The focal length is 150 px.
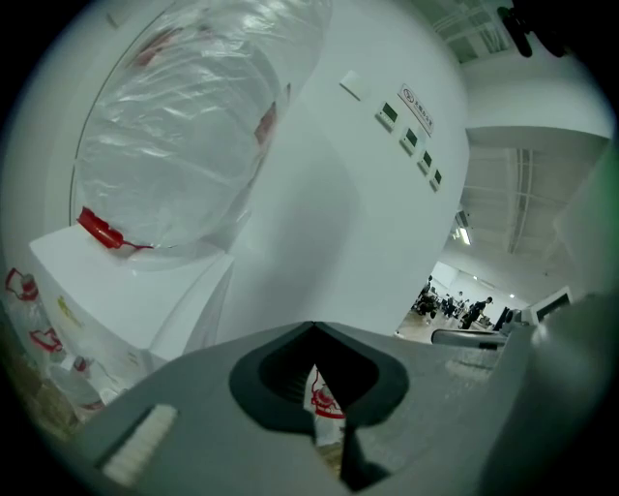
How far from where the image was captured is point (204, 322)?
0.521 ft

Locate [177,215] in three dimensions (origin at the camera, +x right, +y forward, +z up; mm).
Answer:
(-153, 131, 38)

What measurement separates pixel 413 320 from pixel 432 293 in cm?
137.5

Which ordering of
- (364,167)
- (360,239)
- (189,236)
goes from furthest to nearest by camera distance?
(360,239) > (364,167) > (189,236)

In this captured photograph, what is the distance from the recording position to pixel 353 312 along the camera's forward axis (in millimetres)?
551

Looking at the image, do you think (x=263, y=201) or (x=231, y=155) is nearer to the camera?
(x=231, y=155)

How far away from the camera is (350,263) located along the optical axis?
0.467 metres

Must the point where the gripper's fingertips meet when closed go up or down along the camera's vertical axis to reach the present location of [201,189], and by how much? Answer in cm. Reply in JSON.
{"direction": "up", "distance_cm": 12.0}

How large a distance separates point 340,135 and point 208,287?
451 mm

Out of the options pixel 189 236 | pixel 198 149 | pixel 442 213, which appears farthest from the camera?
pixel 442 213

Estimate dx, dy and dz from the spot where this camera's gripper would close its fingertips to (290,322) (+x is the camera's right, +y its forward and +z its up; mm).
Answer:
(-74, 349, -193)

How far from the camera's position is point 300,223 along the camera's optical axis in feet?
1.217

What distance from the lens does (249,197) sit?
1.011 feet

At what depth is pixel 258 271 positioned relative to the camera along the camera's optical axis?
0.370 meters

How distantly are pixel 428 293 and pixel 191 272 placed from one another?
18.616 feet

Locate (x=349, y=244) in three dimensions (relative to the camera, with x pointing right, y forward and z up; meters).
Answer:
(0.122, 0.442, 0.013)

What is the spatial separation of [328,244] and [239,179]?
0.293m

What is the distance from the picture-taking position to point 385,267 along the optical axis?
534 mm

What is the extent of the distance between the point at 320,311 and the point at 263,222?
0.354m

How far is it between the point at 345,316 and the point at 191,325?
1.763ft

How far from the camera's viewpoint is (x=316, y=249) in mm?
409

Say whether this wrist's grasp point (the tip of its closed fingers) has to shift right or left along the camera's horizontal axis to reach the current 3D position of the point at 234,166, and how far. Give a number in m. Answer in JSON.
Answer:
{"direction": "left", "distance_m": 0.101}

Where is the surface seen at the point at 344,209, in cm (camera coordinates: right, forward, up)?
(9.9, 40.2, 11.2)

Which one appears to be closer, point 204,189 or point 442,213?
point 204,189

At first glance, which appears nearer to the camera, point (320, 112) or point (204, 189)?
point (204, 189)

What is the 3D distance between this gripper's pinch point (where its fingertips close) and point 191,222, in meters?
0.192

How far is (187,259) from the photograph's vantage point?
7.28 inches
